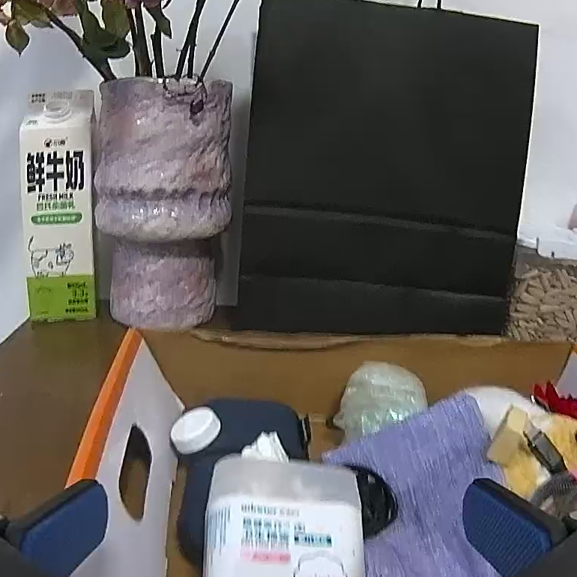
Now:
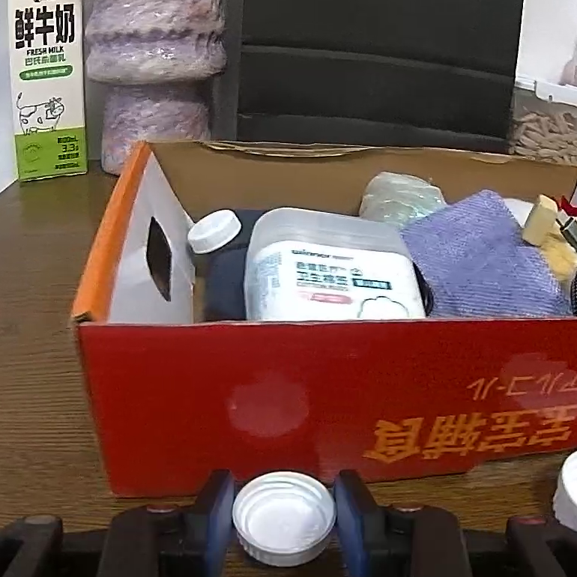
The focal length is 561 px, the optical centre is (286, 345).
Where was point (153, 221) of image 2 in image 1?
[134, 427]
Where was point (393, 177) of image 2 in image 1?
[374, 373]
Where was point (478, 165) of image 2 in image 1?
[465, 350]
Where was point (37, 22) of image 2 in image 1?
[47, 167]
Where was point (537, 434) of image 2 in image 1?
out of view
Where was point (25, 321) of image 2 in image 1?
[21, 500]
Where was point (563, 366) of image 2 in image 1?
out of view
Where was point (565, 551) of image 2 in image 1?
on the gripper
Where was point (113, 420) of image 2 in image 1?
out of view
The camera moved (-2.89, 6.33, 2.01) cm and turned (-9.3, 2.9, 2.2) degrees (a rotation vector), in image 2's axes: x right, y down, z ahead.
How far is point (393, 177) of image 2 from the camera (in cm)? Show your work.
Match in image 1: (374, 373)
Lens distortion: too large to triangulate
Depth by eye ≈ 33.1 cm
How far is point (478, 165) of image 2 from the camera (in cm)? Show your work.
Match in image 1: (465, 350)
Lens distortion: too large to triangulate
Depth by eye ≈ 36.6 cm
